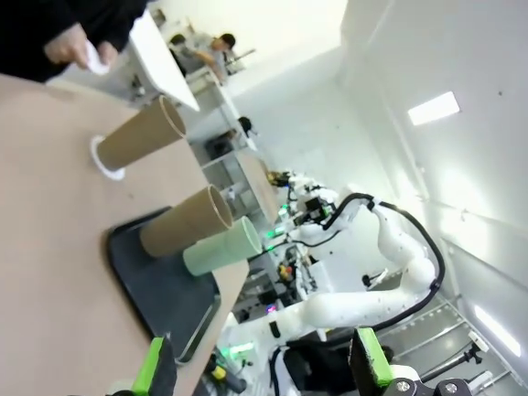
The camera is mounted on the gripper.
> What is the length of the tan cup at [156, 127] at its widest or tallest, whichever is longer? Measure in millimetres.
171
